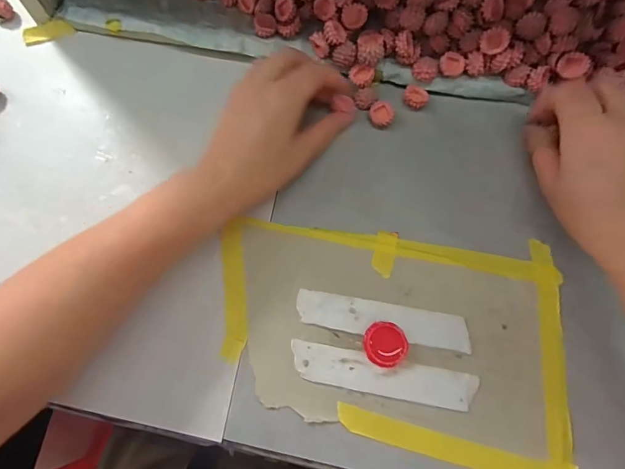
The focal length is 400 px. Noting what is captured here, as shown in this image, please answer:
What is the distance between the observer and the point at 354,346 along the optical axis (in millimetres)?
282

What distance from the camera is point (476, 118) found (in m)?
0.340

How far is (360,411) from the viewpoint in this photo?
27.0cm

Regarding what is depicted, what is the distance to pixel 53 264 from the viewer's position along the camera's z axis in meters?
0.207

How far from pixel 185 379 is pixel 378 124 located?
0.241 m

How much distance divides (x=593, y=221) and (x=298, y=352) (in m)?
0.200

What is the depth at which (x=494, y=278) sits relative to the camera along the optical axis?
303 millimetres

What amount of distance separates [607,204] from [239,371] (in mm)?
248

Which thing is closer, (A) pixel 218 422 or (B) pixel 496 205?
(A) pixel 218 422

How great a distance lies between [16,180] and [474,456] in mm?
380

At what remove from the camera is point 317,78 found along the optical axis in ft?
0.965

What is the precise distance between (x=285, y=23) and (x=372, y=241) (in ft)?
0.645

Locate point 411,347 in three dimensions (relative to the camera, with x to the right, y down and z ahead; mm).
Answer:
(64, 75, 283)

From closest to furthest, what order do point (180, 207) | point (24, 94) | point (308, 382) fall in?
point (180, 207), point (308, 382), point (24, 94)

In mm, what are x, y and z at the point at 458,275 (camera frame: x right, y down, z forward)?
(103, 28, 302)

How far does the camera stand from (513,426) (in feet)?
0.900

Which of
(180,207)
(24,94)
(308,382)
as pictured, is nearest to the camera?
(180,207)

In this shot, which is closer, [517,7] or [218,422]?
[218,422]

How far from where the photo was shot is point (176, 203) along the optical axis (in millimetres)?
243

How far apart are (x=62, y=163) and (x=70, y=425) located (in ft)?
1.944

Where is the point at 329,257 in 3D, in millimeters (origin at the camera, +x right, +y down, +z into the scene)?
(11, 16, 295)

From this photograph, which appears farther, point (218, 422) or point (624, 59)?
point (624, 59)

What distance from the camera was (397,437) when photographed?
26.9cm
